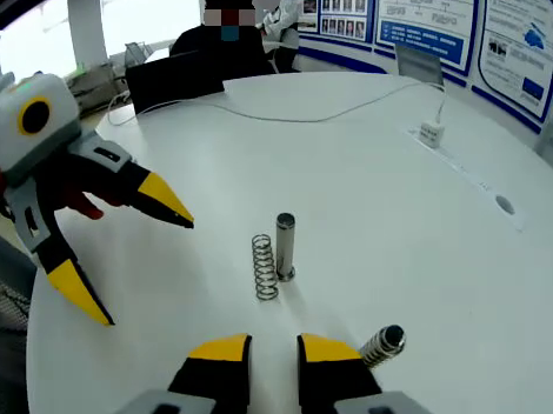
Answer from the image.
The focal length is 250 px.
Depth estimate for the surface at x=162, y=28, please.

around 9.9 feet

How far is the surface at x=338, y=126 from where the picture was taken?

around 1.3 feet

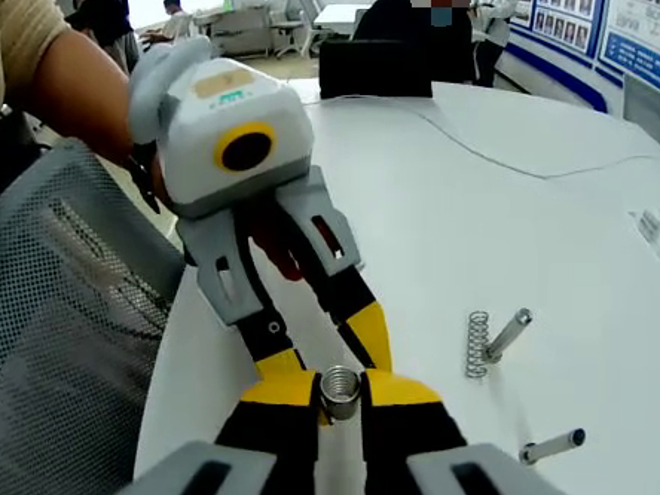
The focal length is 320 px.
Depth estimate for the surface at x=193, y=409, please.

around 0.6 feet

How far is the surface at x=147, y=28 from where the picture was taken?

around 10.5 feet

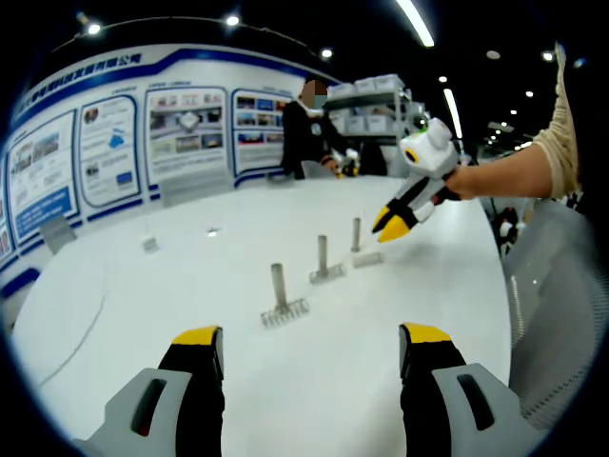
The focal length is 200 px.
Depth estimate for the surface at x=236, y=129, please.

around 6.5 feet

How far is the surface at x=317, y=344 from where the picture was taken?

around 0.6 feet

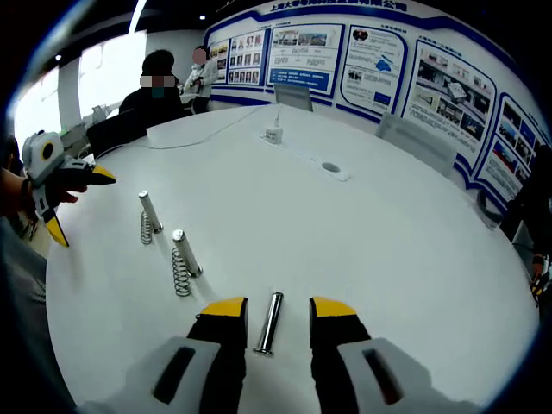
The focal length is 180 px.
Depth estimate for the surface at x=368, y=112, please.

around 5.2 feet

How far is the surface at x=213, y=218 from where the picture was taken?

around 0.7 feet

